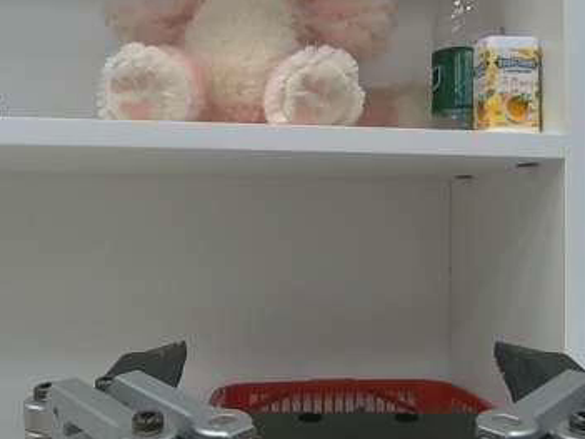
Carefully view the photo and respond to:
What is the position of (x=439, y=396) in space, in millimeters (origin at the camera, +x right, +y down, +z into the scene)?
(150, 180, 665)

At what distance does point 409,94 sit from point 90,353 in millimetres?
409

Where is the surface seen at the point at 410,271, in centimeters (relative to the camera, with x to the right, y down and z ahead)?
(12.6, 5.5, 69.5)

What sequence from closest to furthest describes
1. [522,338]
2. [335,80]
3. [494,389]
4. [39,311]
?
[335,80] → [522,338] → [494,389] → [39,311]

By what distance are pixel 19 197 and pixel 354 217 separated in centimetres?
33.8

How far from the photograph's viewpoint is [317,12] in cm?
57.0

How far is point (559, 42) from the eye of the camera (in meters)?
0.474

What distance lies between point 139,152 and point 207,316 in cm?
25.9

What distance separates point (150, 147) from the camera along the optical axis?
0.436 meters

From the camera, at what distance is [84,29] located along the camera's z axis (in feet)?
2.160

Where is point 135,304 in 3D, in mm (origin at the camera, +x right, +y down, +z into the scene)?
(-158, 86, 664)

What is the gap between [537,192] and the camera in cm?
50.4

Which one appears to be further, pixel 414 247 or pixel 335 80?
pixel 414 247

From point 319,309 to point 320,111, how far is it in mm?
280

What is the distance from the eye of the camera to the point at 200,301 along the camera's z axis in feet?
2.201

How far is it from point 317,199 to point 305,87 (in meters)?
0.237

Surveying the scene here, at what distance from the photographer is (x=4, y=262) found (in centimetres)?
64.9

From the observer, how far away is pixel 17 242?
0.651 metres

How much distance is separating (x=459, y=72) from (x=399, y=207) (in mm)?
187

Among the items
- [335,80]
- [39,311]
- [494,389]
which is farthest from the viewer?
[39,311]

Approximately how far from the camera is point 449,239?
2.296ft

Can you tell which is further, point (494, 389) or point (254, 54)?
point (494, 389)

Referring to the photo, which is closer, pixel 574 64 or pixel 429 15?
pixel 574 64
